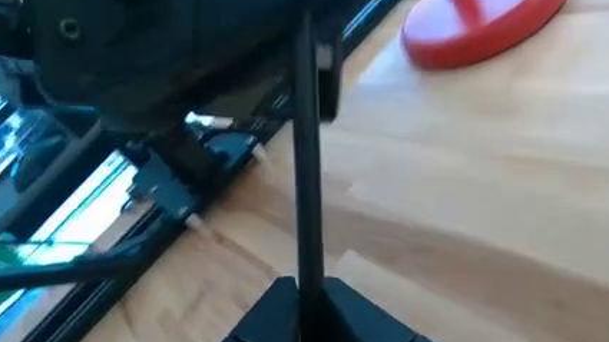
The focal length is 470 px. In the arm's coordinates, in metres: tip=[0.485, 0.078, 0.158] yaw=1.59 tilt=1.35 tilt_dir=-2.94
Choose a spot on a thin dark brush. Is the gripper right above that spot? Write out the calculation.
Thin dark brush: pixel (304, 172)
Where the gripper would land: below the image
Offset right in the image ≈ 0.015 m
Offset up in the image ≈ 0.009 m
Image right, in the arm's axes = (cos(yaw), sin(yaw)) = (cos(1.59), sin(1.59)) = (-0.019, 1.000)
Image up, in the arm's axes = (-sin(yaw), cos(yaw)) = (-1.000, -0.019)
Move = offset right × image right + offset up × image up = 0.015 × (-0.019, 1.000) + 0.009 × (-1.000, -0.019) = (-0.009, 0.015) m
Target = tip + move = (0.485, 0.078) + (-0.009, 0.015) = (0.476, 0.093) m
Length of the move = √((-0.009)² + 0.015²) = 0.017 m
Lined up (within 0.02 m)? 0.017 < 0.02, so yes
